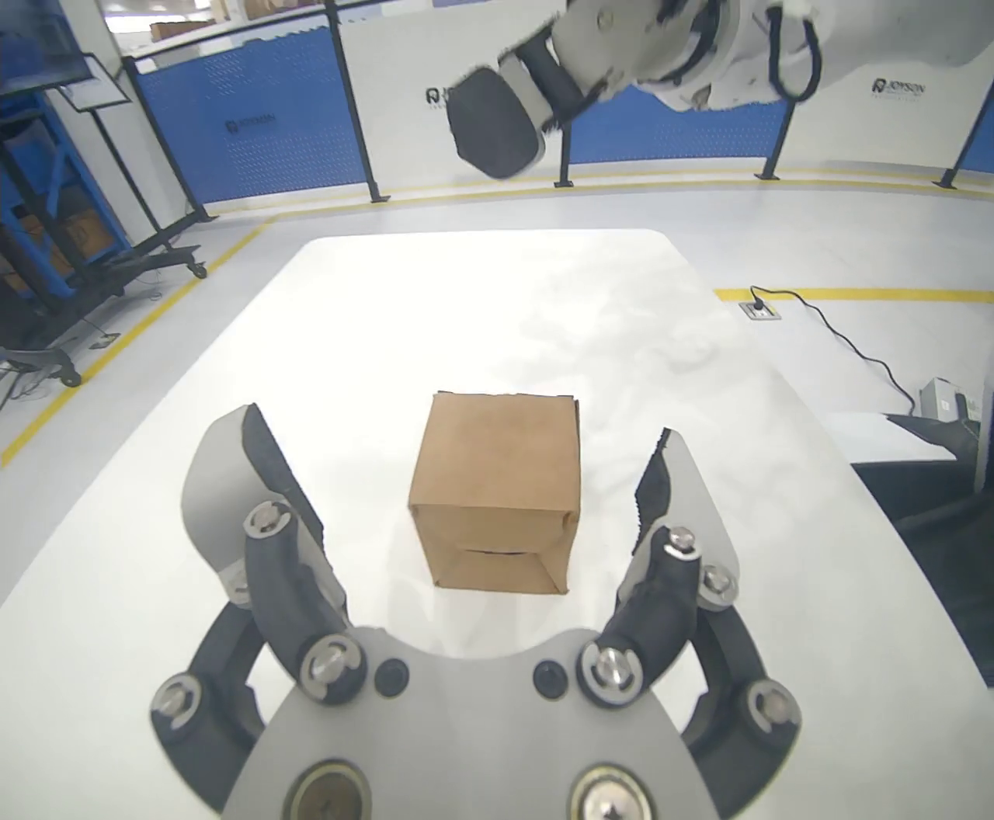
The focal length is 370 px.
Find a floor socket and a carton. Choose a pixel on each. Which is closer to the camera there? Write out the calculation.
Floor socket: pixel (763, 311), depth ≈ 143.9 cm
Carton: pixel (498, 474), depth ≈ 16.9 cm
Depths: 16.9 < 143.9
Closer: carton
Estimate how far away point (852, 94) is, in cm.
218.5
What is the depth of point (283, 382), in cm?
36.5
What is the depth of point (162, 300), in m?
1.996
